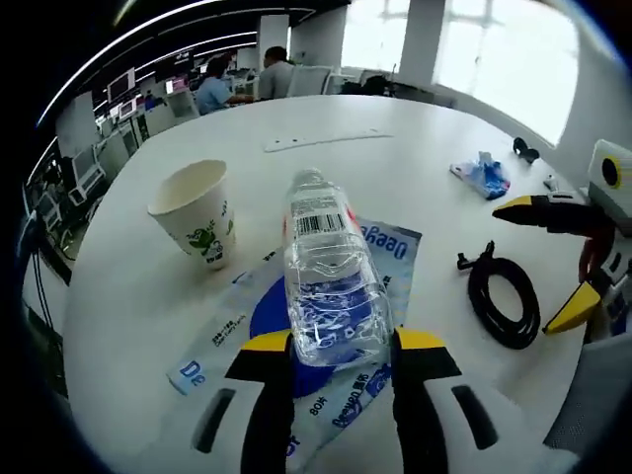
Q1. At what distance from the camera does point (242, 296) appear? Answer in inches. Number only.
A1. 5.9

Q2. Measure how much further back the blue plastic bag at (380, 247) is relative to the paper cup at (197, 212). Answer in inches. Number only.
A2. 2.5

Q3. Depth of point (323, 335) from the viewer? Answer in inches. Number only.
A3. 4.0

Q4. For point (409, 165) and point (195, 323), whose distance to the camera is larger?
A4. point (409, 165)

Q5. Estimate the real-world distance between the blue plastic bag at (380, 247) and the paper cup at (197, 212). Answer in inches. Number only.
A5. 5.9

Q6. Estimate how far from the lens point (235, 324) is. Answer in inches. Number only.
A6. 5.2

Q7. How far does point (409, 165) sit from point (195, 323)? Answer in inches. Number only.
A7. 14.6

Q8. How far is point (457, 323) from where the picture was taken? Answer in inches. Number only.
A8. 5.9

